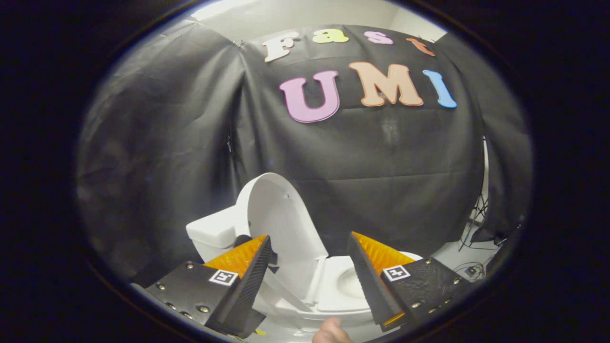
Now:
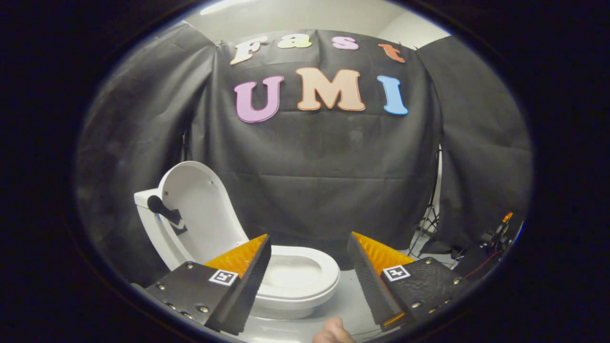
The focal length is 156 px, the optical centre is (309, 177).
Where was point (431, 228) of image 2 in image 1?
[479, 218]
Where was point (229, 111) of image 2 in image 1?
[279, 112]
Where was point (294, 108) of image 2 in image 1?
[354, 105]
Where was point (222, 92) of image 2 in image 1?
[264, 92]
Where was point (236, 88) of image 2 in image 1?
[282, 86]
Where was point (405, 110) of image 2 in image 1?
[454, 103]
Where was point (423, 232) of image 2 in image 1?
[472, 222]
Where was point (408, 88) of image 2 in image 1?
[448, 81]
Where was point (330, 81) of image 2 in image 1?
[386, 75]
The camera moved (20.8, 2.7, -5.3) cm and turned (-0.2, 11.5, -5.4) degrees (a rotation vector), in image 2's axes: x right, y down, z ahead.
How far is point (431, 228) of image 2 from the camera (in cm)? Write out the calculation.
Match in image 1: (479, 218)
Lens distortion: too large to triangulate
Depth ~ 96.9 cm
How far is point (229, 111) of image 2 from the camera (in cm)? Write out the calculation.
Match in image 1: (279, 112)
Lens distortion: too large to triangulate
Depth ~ 76.9 cm
